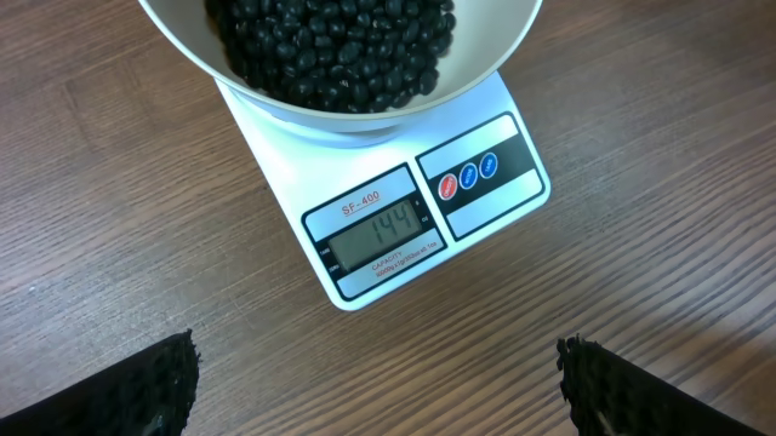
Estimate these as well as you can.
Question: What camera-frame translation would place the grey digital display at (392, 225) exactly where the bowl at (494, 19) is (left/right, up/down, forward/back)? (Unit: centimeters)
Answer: right by 4.8 centimetres; up by 9.8 centimetres; back by 4.1 centimetres

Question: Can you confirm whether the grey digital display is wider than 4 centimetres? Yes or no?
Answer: no

